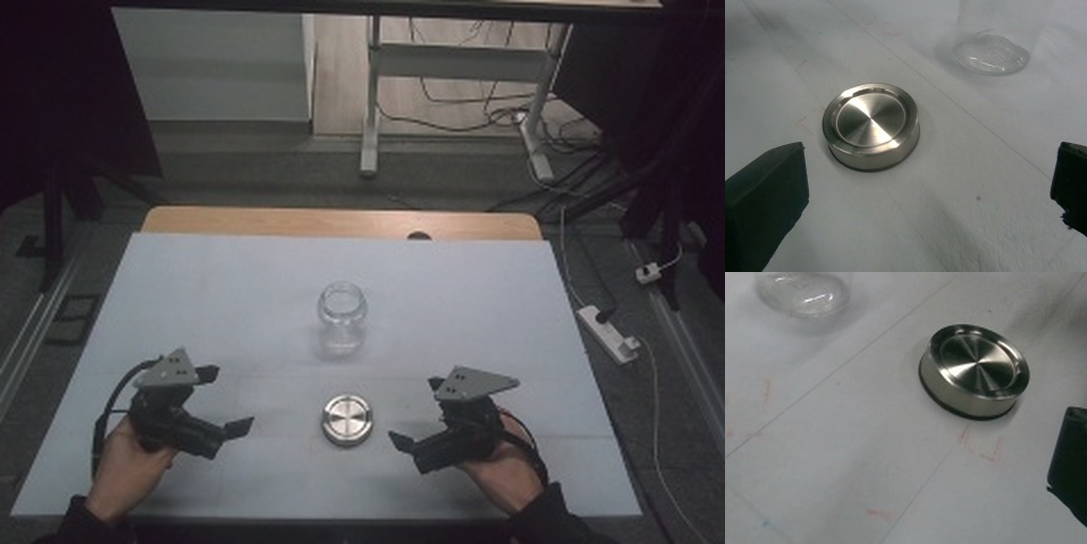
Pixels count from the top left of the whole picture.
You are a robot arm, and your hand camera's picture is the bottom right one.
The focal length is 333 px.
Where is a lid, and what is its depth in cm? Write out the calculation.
Location: (974, 370)
Edge pixels: (928, 349), (1020, 395)
Size in pixels = √((1020 - 928)² + (395 - 349)²) = 103 px
Real size ≈ 6.6 cm
Depth = focal length × real size / size in pixels = 333 × 6.6 / 103 = 21.3 cm
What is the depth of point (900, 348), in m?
0.25
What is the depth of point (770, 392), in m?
0.21
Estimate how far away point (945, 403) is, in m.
0.22
